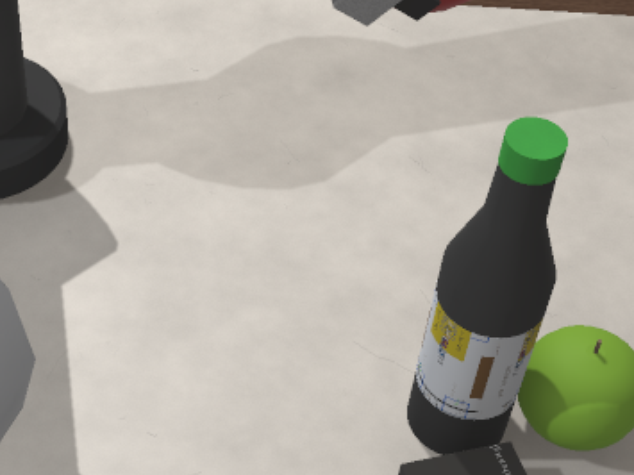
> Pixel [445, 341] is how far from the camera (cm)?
74.3 centimetres
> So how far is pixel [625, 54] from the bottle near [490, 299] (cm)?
44.2 centimetres
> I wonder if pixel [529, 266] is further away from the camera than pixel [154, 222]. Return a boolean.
false
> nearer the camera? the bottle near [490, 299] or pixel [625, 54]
the bottle near [490, 299]
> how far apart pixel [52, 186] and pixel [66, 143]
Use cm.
3.9 centimetres
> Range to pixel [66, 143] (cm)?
95.3 centimetres
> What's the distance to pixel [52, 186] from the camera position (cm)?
93.2 centimetres
